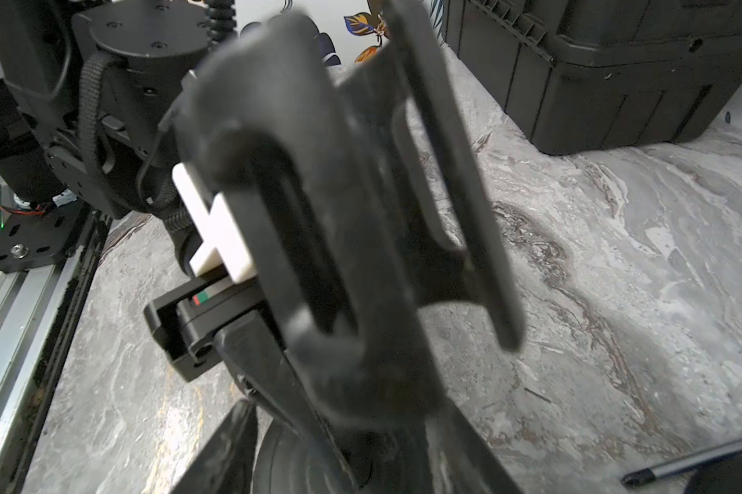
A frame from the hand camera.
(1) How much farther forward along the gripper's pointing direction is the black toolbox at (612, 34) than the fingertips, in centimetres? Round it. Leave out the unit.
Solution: 28
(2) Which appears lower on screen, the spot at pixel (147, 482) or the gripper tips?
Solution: the spot at pixel (147, 482)
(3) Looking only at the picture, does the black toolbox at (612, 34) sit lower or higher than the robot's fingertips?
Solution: higher
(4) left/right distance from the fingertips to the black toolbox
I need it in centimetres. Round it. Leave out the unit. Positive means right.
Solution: 23
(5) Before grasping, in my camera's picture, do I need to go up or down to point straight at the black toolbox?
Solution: up
